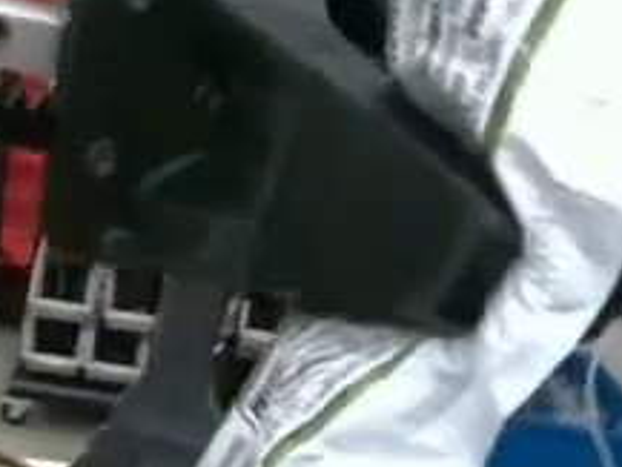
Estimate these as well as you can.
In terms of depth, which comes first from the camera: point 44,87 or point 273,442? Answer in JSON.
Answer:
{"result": "point 273,442"}
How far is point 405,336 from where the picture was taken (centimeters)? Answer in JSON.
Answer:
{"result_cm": 10.0}
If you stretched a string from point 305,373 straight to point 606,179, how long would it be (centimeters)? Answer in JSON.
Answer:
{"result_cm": 3.8}
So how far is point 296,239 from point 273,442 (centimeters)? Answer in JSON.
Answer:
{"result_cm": 2.4}
